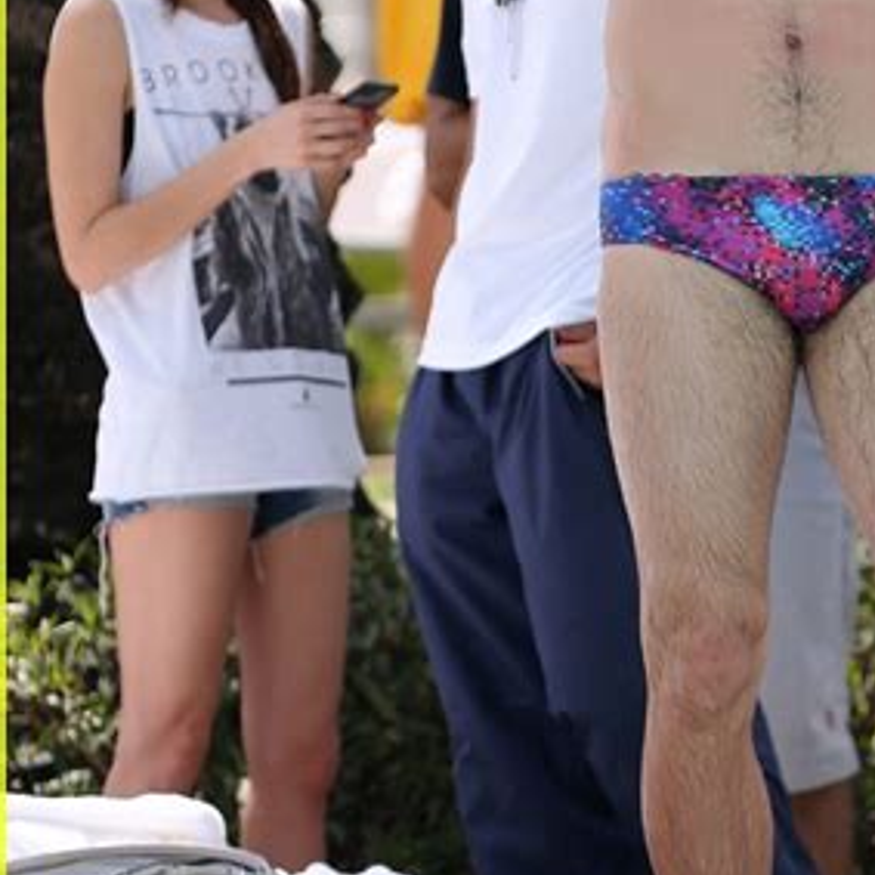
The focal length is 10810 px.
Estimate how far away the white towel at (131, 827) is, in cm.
1543.7
